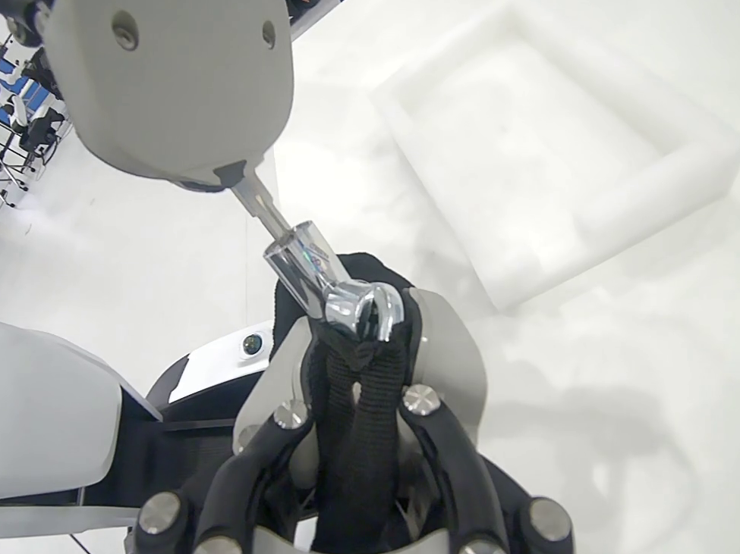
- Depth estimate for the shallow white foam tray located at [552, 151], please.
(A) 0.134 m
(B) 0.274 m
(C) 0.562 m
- B
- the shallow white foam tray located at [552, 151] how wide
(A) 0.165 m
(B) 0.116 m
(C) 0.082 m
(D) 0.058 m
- A
